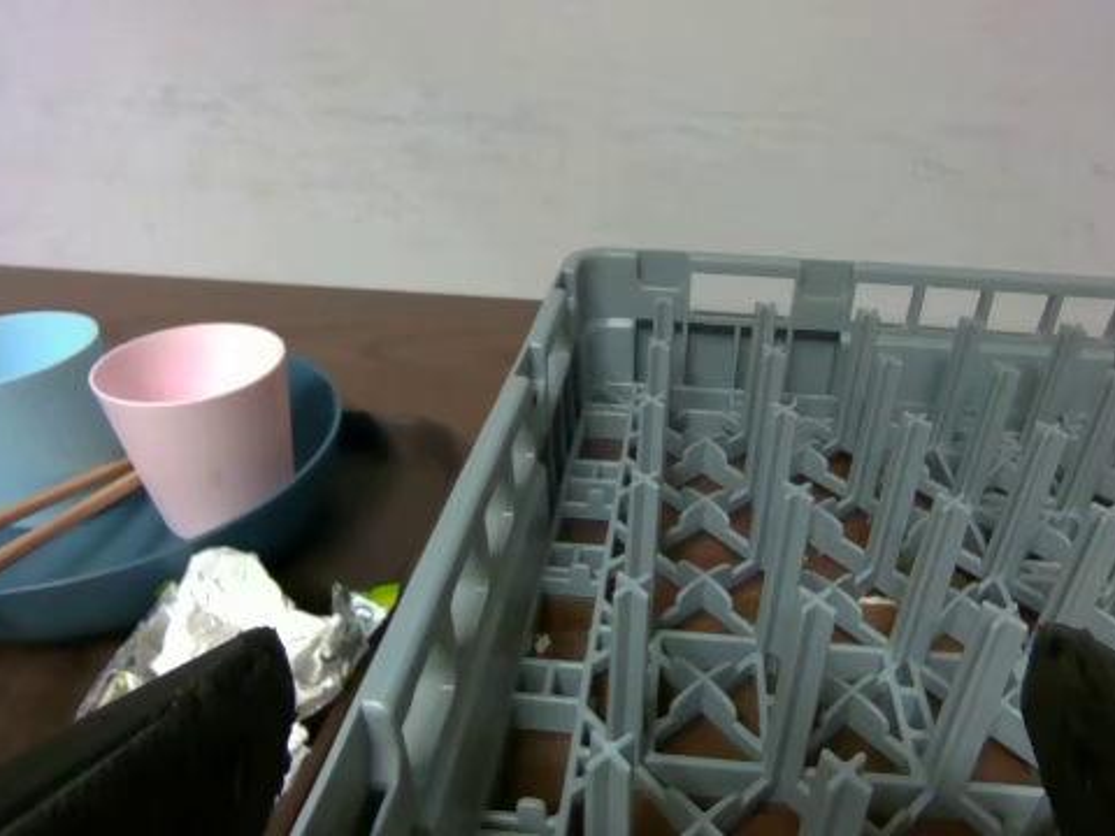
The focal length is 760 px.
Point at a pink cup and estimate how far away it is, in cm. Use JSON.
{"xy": [193, 419], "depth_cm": 29.7}
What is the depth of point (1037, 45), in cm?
48.1
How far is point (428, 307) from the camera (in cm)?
59.0
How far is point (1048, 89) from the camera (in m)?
0.493
